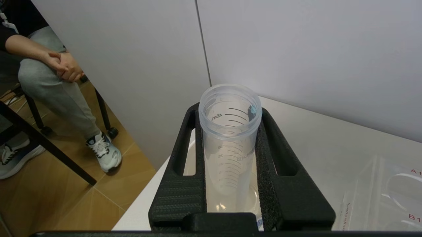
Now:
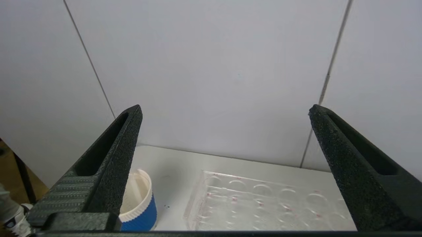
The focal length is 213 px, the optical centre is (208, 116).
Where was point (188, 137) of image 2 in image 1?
[317, 85]
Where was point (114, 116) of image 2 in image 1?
[200, 39]
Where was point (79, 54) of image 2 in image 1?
out of view
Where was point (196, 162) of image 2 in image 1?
[320, 128]
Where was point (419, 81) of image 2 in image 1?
out of view
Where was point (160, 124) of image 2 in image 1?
[273, 57]
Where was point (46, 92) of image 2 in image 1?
out of view
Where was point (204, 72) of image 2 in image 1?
out of view
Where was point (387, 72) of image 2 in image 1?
out of view
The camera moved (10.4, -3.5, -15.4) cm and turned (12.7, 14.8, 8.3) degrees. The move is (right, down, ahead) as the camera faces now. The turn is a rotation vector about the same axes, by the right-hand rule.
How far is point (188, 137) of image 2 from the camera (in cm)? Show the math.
Same point in image 1: (317, 85)
Lens distortion: small
Without the rotation = (317, 85) rotated by (-12.7, -14.8, -8.3) degrees = (252, 123)
Disparity in x = 252 - 188 = 64 px
Pixels from centre = 252 - 208 = 44 px
Depth = (focal length * move right - pixels from centre * move ahead) / disparity = (213 * 10.4 - 44 * (-15.4)) / 64 = (2215.2 - (-677.6)) / 64 = 2892.8 / 64 = 45.2 cm
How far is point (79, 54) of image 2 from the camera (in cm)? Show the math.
Same point in image 1: out of view, so can't triangulate
Depth ~ 39.0 cm
